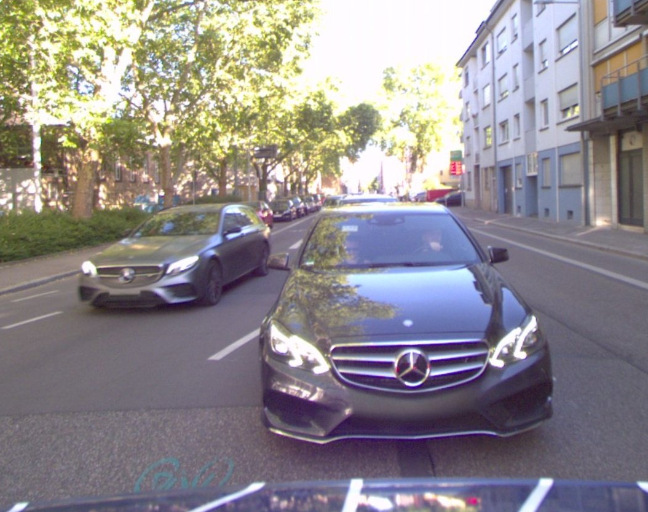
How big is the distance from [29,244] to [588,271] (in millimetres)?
13838

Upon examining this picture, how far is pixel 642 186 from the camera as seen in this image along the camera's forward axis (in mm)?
16823

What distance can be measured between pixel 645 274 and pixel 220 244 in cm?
829

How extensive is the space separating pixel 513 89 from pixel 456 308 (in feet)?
100

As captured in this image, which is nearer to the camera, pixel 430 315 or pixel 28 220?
pixel 430 315

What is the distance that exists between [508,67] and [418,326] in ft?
106

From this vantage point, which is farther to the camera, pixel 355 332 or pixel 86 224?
pixel 86 224

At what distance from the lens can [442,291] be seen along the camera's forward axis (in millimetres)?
4093

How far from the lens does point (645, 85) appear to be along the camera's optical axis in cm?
1341

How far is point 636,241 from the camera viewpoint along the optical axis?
15.5 metres

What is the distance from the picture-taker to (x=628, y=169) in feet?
57.5

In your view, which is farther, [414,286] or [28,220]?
[28,220]

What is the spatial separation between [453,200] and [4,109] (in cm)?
3998

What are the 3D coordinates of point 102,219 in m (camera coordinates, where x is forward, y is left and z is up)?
(20.01, 7.60, 1.35)

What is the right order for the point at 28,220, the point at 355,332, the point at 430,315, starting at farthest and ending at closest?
the point at 28,220
the point at 430,315
the point at 355,332

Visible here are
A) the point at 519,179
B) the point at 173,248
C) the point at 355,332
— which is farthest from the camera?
the point at 519,179

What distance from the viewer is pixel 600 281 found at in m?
10.1

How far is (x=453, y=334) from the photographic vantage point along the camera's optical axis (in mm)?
3290

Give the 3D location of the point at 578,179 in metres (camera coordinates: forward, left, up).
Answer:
(21.95, -10.46, 3.13)

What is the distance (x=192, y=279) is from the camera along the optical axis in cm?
796

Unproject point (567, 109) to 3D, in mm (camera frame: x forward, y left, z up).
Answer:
(22664, -10440, 6257)

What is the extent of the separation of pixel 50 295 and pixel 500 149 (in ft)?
96.3

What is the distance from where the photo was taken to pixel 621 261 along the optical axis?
42.4ft
